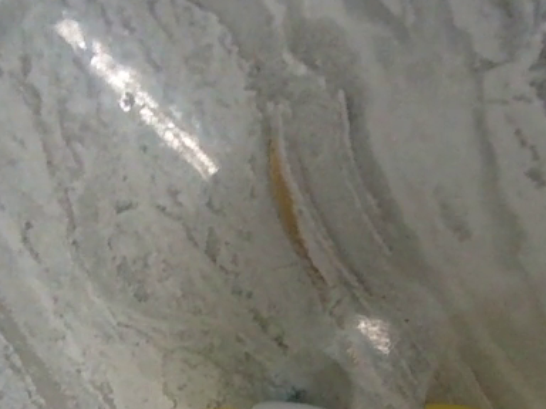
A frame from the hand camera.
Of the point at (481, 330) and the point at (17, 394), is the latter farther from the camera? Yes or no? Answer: yes
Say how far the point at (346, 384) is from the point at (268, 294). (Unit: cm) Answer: ~2.1cm
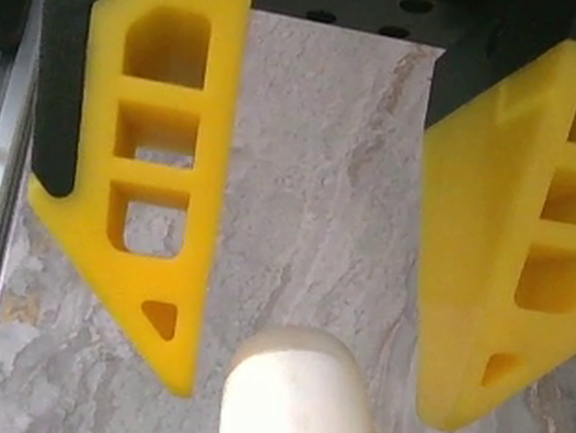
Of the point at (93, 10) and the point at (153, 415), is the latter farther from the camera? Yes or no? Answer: yes
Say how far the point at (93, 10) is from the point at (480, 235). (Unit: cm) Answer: ~6.6cm
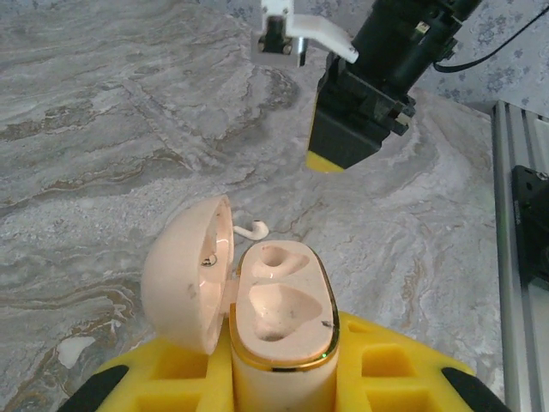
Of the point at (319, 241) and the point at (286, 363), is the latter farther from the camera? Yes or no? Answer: no
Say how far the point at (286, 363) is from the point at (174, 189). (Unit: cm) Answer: ~29.0cm
